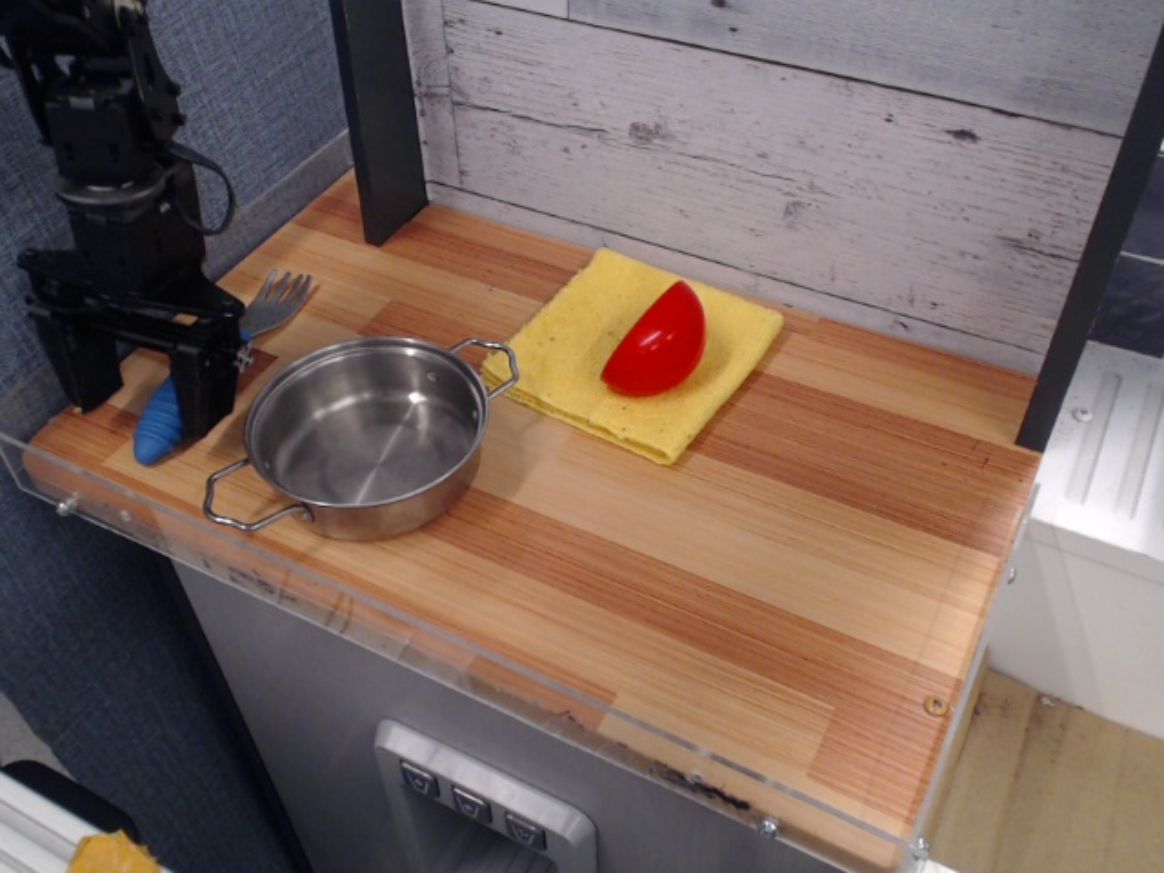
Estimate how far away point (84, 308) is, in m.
0.463
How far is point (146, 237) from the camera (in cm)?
43.0
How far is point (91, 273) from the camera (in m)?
0.437
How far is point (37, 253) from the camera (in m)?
0.460
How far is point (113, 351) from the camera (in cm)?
49.2
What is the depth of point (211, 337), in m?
0.445
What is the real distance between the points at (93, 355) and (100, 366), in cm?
0.8
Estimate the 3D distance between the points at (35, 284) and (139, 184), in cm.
8.4
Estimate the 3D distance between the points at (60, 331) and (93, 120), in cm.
10.0
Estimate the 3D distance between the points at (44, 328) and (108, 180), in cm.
8.3
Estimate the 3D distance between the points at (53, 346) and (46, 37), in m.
0.144
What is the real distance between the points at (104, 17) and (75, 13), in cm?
2.1
